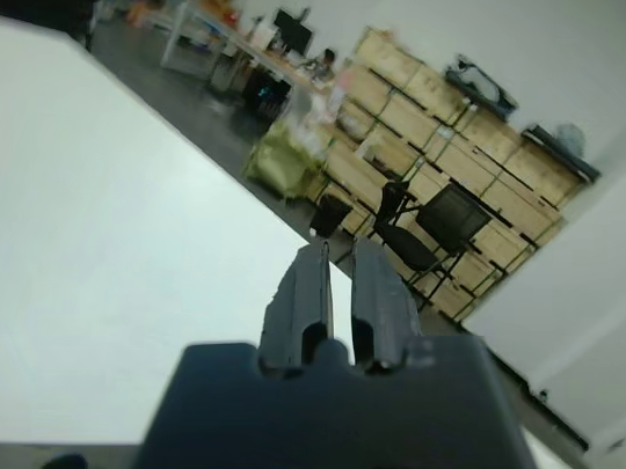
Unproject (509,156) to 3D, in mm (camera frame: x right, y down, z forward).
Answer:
(1478, -586, 2531)

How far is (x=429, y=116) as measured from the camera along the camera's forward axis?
2.757 m

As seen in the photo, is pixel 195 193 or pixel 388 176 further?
pixel 388 176

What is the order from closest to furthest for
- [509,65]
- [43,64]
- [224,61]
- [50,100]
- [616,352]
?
[50,100]
[43,64]
[616,352]
[509,65]
[224,61]

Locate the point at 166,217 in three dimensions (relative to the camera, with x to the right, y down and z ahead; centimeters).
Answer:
(-19.7, -2.2, 48.6)

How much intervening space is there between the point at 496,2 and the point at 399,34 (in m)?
0.791

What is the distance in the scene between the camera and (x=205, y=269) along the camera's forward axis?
0.446m

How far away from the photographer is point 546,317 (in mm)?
2407

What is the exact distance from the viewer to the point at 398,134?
2866 millimetres

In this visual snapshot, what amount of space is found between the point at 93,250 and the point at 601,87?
3.421 m

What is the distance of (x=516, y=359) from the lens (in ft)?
8.278

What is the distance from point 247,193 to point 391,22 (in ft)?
10.286

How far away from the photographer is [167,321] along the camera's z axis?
0.350 metres

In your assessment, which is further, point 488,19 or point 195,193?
point 488,19

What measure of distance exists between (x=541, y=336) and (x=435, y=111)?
193.2cm

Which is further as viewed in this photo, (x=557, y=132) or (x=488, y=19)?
(x=488, y=19)

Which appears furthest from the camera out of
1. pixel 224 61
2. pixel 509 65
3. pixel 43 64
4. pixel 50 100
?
pixel 224 61

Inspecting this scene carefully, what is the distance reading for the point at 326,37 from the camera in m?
3.794

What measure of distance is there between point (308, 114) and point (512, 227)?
1789mm

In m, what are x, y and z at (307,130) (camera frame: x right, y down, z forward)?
(-0.035, -0.796, 2.724)

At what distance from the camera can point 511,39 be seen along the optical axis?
274.0cm

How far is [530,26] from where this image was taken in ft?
8.778

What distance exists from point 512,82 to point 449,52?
1.922ft
